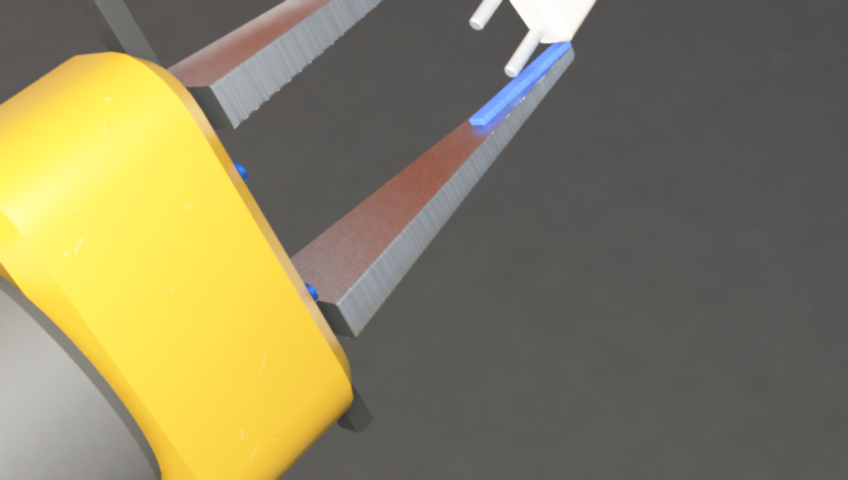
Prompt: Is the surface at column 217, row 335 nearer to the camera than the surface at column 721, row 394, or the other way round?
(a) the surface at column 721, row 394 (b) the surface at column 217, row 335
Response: b

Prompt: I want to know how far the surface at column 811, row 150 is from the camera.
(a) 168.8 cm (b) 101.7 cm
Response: a

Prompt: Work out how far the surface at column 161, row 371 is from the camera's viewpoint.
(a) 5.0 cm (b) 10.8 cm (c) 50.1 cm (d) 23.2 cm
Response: d

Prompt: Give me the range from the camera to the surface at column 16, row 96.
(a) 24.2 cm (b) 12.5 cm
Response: a

